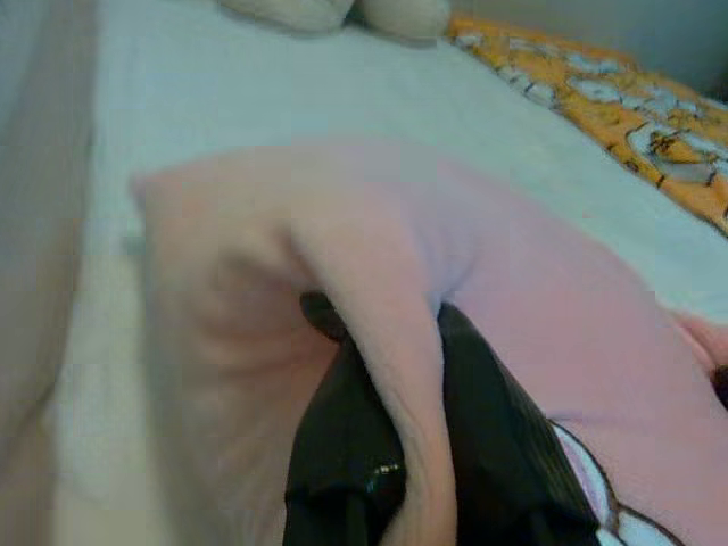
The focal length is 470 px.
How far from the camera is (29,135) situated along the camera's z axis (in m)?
0.323

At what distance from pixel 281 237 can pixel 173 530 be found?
15.6cm

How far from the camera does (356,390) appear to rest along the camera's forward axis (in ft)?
0.212

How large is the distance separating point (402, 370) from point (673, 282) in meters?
0.555

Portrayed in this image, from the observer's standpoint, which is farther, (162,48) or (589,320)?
(162,48)

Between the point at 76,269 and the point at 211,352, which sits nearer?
the point at 211,352

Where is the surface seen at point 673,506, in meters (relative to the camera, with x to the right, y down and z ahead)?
(0.062, 0.046, 0.093)

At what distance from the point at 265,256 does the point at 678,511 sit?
99 mm

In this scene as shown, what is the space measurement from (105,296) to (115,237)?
2.28 inches

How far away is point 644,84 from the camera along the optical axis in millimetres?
1124

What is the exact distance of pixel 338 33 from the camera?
0.853m

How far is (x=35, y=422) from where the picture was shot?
8.17 inches

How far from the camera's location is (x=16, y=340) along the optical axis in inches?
8.36

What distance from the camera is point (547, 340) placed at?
120mm

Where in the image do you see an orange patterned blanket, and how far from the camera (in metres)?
(614,108), 0.910 metres

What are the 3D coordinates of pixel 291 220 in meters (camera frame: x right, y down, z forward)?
(-0.015, -0.011, 0.092)

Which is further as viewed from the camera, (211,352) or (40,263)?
(40,263)

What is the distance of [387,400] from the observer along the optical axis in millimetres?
62
